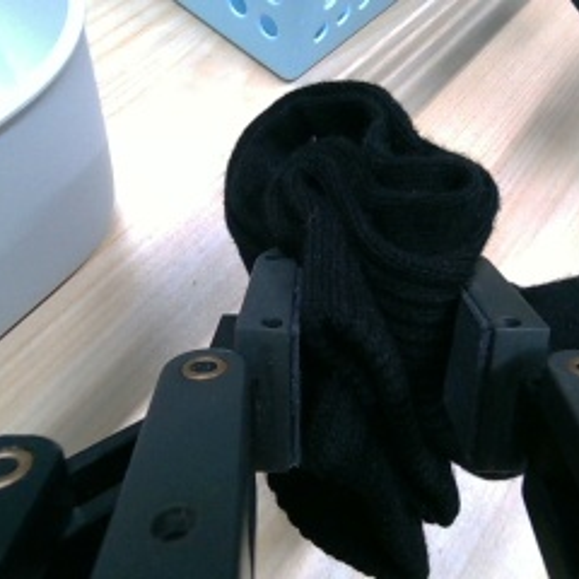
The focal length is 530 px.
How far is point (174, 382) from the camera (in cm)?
6.7
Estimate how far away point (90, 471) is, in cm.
6.7
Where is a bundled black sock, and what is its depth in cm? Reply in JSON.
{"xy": [353, 196], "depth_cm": 8.8}
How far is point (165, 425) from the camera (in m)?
0.060
